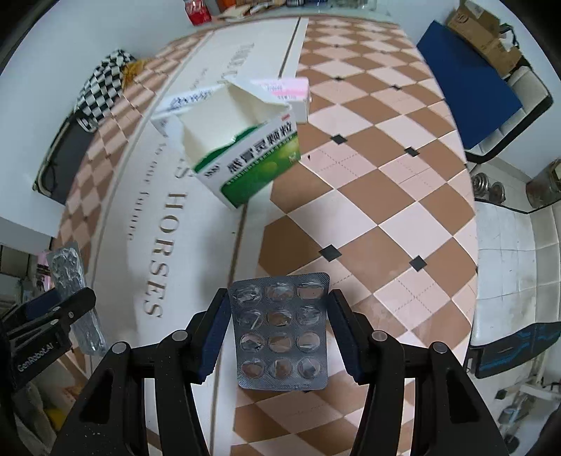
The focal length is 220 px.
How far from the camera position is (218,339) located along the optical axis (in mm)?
90

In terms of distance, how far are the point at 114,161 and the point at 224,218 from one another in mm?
271

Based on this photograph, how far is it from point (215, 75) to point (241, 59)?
2.40 inches

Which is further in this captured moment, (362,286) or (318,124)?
(318,124)

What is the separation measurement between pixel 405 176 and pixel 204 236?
0.217 m

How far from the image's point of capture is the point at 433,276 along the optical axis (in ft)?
0.542

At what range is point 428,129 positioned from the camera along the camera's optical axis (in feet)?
0.653

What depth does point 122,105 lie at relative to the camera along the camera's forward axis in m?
0.341

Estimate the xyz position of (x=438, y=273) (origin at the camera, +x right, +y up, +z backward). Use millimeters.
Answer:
(150, -33, -164)

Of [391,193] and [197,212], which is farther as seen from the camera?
[197,212]

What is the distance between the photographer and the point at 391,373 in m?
0.054

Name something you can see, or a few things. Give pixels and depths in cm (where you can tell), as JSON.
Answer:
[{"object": "empty silver pill blister pack", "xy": [281, 330], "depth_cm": 11.6}, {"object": "blue chair", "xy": [466, 88]}, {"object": "red can", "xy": [198, 9]}]

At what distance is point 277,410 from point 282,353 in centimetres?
10.9

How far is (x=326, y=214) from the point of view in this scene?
197 mm

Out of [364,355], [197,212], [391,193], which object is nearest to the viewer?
[364,355]

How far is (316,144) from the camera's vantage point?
21.7 centimetres

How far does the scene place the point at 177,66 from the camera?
0.332m

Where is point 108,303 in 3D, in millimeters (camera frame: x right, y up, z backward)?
(-234, -88, -216)
